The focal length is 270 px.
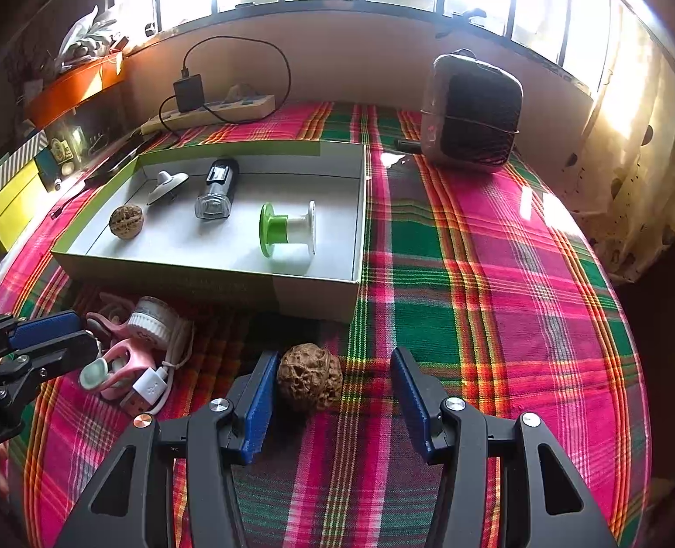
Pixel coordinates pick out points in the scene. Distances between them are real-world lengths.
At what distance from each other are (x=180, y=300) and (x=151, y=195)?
11.9cm

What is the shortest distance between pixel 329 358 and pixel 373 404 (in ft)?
0.104

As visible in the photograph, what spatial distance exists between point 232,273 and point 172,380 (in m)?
0.065

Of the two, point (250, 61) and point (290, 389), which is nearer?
point (290, 389)

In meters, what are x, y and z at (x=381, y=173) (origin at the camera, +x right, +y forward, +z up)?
(0.043, 0.247, 0.098)

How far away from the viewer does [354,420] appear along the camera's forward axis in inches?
4.25

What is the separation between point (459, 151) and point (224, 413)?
0.972 ft

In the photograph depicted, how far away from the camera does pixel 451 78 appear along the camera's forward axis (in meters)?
0.191

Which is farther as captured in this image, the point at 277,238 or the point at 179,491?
the point at 277,238

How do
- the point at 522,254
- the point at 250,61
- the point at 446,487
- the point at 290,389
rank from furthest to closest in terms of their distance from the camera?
the point at 250,61
the point at 522,254
the point at 290,389
the point at 446,487

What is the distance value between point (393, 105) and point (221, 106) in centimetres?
30.9

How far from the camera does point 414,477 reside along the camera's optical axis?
0.294ft

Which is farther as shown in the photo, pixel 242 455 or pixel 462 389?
pixel 462 389

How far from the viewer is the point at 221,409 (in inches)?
2.80

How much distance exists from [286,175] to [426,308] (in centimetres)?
16.5

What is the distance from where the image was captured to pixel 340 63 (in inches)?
14.73

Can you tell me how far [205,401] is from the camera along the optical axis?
0.107 m

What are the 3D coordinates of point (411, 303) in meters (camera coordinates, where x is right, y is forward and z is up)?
(0.042, 0.149, -0.016)

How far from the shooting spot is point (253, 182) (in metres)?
0.221

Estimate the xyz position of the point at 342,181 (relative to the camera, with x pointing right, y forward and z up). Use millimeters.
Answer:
(4, 224, 80)

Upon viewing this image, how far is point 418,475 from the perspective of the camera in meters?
0.090

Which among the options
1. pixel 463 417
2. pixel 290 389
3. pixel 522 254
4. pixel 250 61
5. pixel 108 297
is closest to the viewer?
pixel 463 417

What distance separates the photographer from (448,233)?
193 mm
